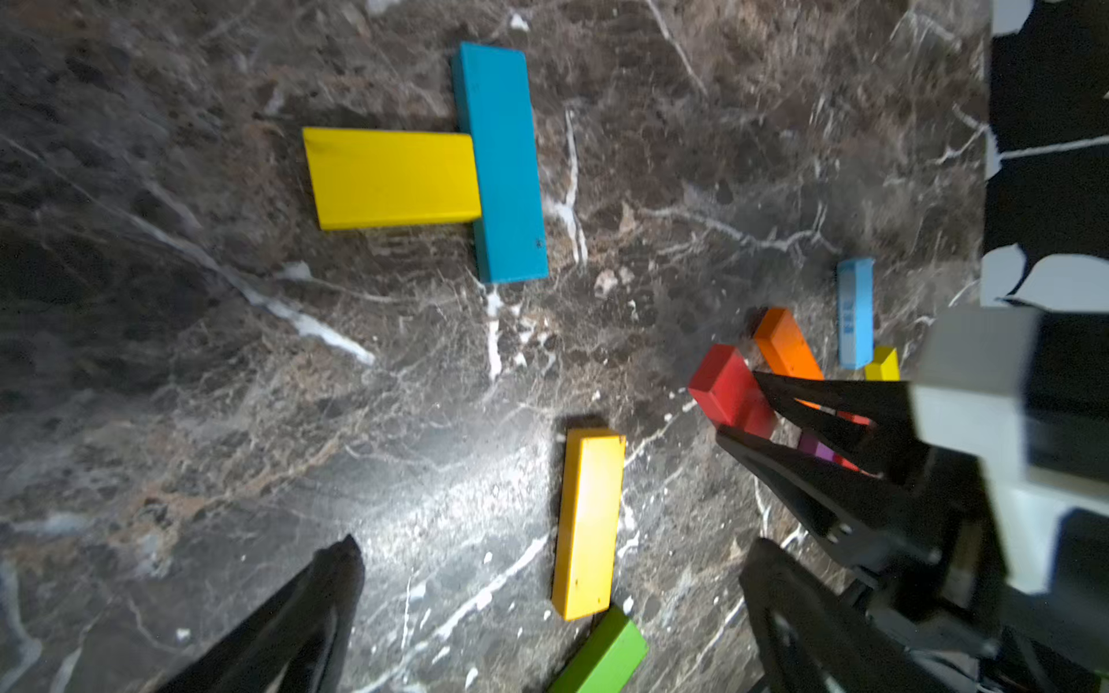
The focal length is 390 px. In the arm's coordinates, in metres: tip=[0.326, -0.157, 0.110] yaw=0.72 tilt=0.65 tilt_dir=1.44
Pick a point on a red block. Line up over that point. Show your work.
Red block: at (729, 390)
Spot straight below the gripper: (443, 444)
Gap right in the picture ≈ 0.136 m
Gap up in the picture ≈ 0.018 m
Picture right, in the arm's axes = (cos(yaw), sin(yaw)) = (cos(0.72), sin(0.72)) = (0.752, 0.659)
Picture up, in the arm's axes = (-sin(yaw), cos(yaw)) = (-0.659, 0.752)
Move = gap right × picture right + gap up × picture up = 0.136 × (0.752, 0.659) + 0.018 × (-0.659, 0.752) = (0.090, 0.103) m
Target = tip + move = (0.326, -0.157) + (0.090, 0.103) = (0.416, -0.054) m
Distance to move = √(0.090² + 0.103²) = 0.137 m
Already lined up (within 0.02 m)? 0.137 ≥ 0.02, so no
